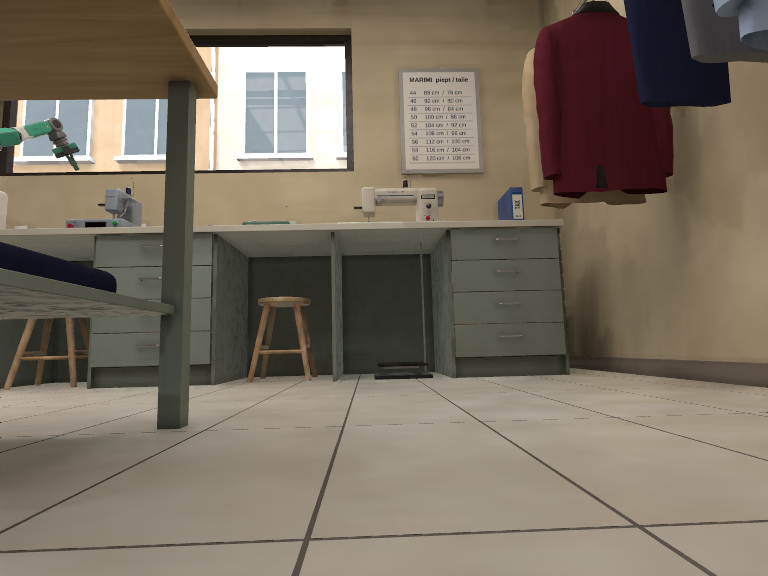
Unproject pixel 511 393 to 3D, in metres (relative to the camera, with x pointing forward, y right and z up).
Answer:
(1.566, 0.425, -0.352)

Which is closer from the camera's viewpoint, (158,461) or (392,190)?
(158,461)

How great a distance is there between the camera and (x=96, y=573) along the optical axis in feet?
1.165

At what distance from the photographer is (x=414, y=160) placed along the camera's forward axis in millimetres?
3174

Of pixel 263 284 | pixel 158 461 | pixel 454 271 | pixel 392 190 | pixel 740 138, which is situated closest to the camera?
pixel 158 461

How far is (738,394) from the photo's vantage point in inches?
53.97

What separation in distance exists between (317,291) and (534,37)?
7.774 ft

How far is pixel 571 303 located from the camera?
9.885ft

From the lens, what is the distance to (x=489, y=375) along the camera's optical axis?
2.393 meters

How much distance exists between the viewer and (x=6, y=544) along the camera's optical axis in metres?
0.415

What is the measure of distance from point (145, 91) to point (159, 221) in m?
2.118

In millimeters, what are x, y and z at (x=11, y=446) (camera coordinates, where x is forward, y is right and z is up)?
(869, -690, -294)

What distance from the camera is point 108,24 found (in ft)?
3.035

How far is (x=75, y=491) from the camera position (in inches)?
22.46

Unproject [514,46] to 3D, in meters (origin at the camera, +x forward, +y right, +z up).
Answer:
(3.328, 0.925, 1.713)

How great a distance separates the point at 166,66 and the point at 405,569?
3.714ft

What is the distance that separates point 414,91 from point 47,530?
3253mm

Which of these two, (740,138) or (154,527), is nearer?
(154,527)

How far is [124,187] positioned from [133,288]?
1120mm

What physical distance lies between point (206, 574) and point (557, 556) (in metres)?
0.266

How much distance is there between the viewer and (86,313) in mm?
969

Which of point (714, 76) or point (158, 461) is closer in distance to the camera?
point (158, 461)

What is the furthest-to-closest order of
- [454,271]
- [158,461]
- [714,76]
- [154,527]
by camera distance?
1. [454,271]
2. [714,76]
3. [158,461]
4. [154,527]
